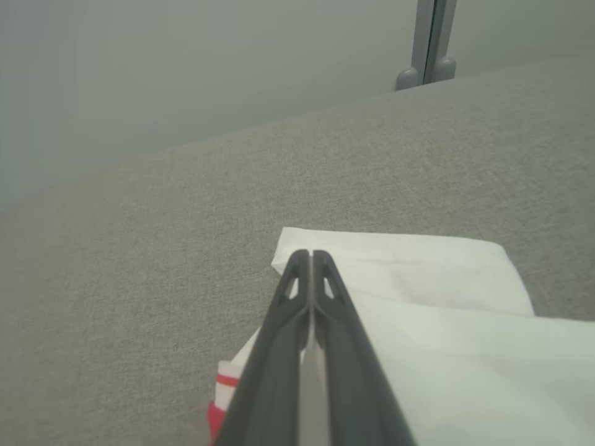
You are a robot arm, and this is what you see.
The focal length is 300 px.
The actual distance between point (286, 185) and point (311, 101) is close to 0.399 m.
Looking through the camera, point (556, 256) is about 0.147 m away.
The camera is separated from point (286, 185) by 0.223 m.
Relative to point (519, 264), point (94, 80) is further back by 0.346 m.
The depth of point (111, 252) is 0.219 m.
